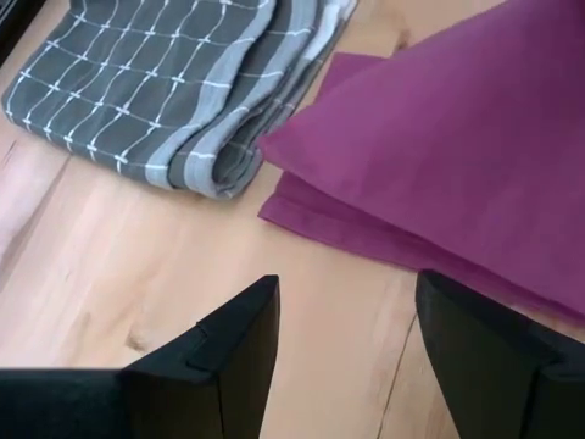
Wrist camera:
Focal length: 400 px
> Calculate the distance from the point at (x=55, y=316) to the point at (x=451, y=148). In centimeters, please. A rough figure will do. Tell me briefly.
The distance from the point at (x=55, y=316) to the point at (x=451, y=148) is 25 centimeters.
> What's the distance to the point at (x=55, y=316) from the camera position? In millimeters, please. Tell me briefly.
The camera sees the point at (x=55, y=316) at a depth of 248 millimeters.
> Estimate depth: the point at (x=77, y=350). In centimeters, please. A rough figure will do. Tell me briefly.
From the viewpoint of this photo, the point at (x=77, y=350) is 23 centimeters away.
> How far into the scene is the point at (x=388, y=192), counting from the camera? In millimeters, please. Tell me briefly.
The point at (x=388, y=192) lies at roughly 158 millimeters from the camera.
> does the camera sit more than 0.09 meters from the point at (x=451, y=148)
yes
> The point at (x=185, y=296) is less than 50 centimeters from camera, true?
yes
